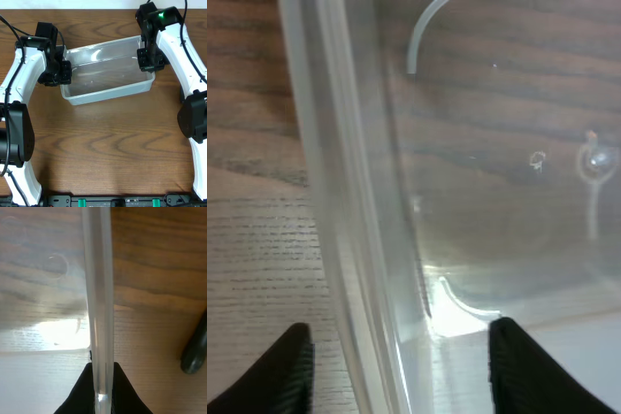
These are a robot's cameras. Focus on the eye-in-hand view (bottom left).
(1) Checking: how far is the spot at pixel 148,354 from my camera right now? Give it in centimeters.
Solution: 22.5 centimeters.
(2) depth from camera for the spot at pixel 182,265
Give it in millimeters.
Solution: 178 millimeters.
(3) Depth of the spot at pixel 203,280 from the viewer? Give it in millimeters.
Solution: 187 millimeters.
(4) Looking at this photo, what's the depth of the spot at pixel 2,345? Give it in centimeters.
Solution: 20.2 centimeters.
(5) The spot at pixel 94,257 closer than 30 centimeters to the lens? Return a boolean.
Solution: True
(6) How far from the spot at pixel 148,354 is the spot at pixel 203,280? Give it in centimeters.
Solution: 10.2 centimeters.
